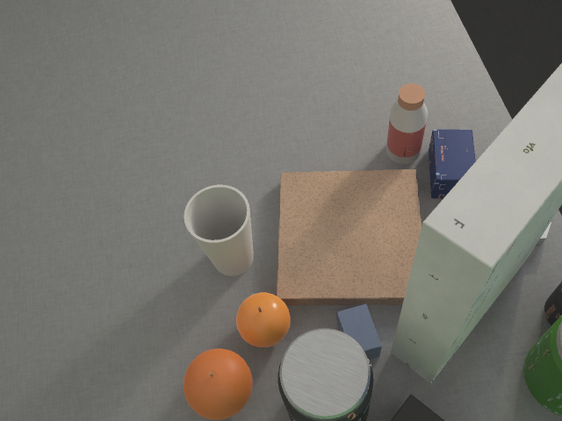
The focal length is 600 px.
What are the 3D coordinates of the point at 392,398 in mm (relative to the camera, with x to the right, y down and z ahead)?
(119, 200, 635)

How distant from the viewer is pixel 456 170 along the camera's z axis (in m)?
0.715

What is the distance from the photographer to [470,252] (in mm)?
382

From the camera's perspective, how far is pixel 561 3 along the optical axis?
7.058 feet

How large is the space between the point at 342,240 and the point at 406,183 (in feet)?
0.364

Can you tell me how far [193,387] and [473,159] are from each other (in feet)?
1.368

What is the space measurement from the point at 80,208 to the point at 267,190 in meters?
0.249

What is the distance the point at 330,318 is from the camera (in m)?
0.685

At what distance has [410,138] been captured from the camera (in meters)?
0.730

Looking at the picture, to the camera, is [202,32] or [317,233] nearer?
[317,233]

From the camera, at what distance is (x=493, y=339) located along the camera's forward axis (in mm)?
656

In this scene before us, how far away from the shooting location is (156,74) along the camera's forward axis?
0.896 metres

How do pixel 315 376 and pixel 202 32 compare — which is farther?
pixel 202 32

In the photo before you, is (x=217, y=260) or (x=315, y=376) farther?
(x=217, y=260)

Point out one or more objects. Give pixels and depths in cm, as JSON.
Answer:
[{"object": "jar", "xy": [326, 377], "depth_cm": 50.8}, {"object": "bottle", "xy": [407, 124], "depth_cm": 71.0}, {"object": "cup", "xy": [220, 222], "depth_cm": 70.7}, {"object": "block", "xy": [360, 329], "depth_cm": 63.5}]

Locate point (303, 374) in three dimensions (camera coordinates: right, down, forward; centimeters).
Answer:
(1.9, 14.0, 51.1)

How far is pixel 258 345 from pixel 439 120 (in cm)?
39.3

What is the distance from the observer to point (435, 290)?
46.0 centimetres
